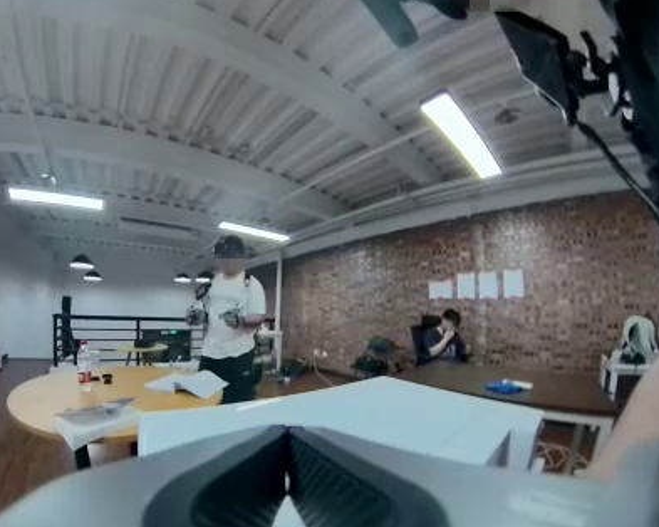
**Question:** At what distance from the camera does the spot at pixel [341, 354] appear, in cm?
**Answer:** 398.3

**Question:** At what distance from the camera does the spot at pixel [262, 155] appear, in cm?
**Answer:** 279.9

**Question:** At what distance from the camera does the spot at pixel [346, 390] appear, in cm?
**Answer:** 39.7

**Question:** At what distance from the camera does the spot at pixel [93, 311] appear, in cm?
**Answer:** 348.3

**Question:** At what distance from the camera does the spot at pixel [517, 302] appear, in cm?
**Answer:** 250.5

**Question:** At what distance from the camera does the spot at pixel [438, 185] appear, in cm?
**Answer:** 284.1

